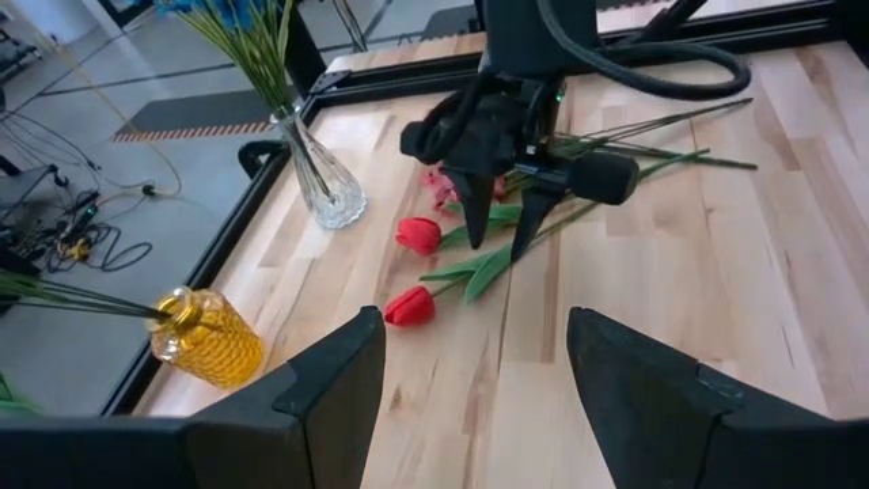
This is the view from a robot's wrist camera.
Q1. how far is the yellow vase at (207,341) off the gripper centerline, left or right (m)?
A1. 0.212 m left

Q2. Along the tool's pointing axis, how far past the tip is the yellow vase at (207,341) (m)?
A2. roughly 0.232 m

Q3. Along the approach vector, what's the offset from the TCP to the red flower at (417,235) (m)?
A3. roughly 0.330 m

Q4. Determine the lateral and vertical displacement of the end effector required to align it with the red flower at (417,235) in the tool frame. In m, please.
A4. 0.033 m left, then 0.086 m down

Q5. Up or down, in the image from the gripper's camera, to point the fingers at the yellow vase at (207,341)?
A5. down

